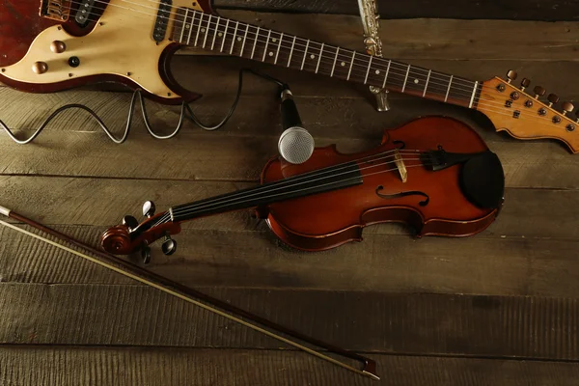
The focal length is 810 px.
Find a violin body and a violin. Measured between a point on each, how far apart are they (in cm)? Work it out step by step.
Violin body: at (373, 200), depth ≈ 117.8 cm
Violin: at (353, 192), depth ≈ 117.7 cm
Offset in the image plane ≈ 3.2 cm
Depth offset = 117.8 − 117.7 = 0.1 cm
Total distance = √(offset in the image plane² + depth offset²) = √(3.2² + 0.1²) = 3.2 cm
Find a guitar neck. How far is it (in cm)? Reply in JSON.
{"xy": [319, 57], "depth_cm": 124.8}
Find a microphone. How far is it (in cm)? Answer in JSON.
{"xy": [293, 133], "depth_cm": 115.6}
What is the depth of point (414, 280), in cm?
122.1
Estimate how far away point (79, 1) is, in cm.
122.1
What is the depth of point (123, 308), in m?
1.21
